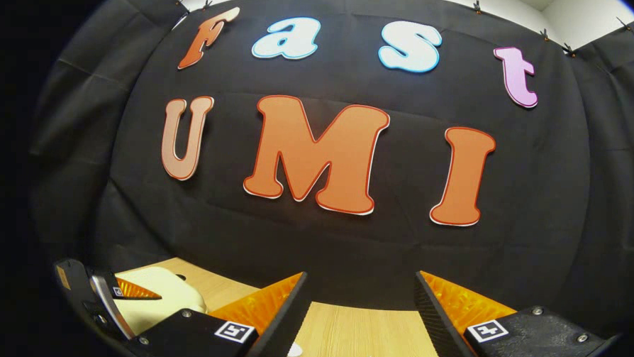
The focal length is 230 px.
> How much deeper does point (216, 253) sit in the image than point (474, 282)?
About 16.1 centimetres.
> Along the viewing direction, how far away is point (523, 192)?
Around 46.8 centimetres.
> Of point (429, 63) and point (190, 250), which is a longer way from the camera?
Point (190, 250) is the farther one.
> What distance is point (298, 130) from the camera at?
Its depth is about 58.1 centimetres.
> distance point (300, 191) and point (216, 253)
They're about 40.5 centimetres apart.
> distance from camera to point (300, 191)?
Point (300, 191) sits about 59.2 centimetres away.
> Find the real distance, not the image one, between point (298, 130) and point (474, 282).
Best guess: 75.3 centimetres.
